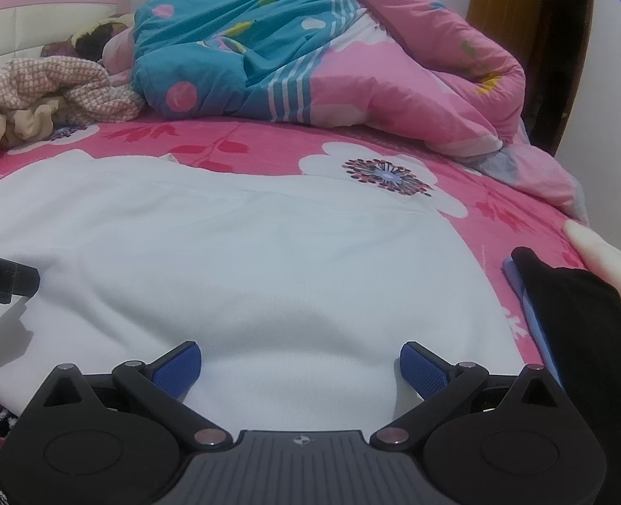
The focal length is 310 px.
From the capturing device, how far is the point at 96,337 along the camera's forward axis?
125 millimetres

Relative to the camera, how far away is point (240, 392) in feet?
0.40

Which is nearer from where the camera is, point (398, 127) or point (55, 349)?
point (55, 349)

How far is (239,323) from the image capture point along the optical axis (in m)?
0.14

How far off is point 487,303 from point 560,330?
0.274 ft

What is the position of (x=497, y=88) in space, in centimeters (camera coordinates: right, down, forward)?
(46.3, -41.2, 58.6)

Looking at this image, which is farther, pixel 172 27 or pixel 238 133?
pixel 172 27

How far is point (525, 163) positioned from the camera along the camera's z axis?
62.2cm

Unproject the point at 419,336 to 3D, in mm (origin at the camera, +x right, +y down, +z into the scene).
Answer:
(60, 45, 157)

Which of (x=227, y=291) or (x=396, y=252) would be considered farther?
(x=396, y=252)

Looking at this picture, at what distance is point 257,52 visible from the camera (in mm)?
586

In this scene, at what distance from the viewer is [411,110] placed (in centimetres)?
50.9

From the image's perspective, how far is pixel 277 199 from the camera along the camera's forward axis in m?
0.26

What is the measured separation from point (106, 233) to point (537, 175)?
838mm

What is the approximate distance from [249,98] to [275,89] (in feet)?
0.17

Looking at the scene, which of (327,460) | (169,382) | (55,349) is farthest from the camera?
(55,349)

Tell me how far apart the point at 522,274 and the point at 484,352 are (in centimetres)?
13.5

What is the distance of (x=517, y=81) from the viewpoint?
0.57m

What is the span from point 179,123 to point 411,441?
22.63 inches

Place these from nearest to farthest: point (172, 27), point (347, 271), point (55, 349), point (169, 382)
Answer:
point (169, 382) → point (55, 349) → point (347, 271) → point (172, 27)

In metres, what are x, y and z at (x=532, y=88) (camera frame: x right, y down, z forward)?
(1.835, -1.384, 1.801)

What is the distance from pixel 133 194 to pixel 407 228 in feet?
0.79

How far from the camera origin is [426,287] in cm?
19.1
